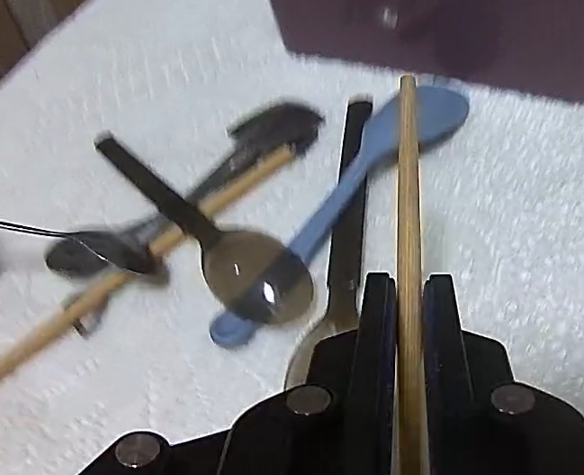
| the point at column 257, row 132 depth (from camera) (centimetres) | 25.9 |
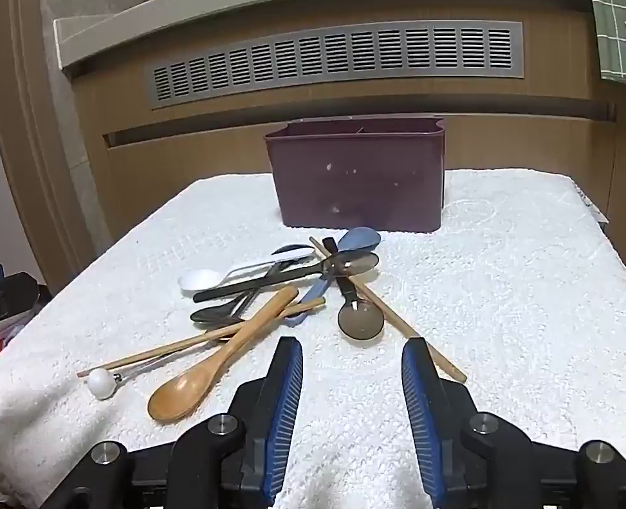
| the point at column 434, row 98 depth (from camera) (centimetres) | 49.6 |
